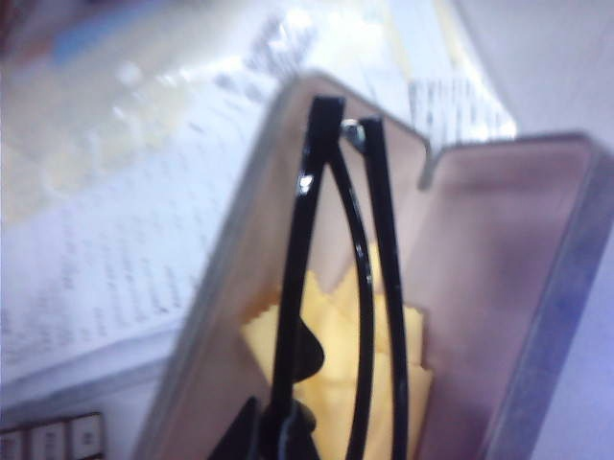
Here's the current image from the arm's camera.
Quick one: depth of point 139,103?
227 mm
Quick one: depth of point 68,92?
248 mm
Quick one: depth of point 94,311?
213 mm
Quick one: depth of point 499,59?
182 mm
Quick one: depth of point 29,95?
261 mm
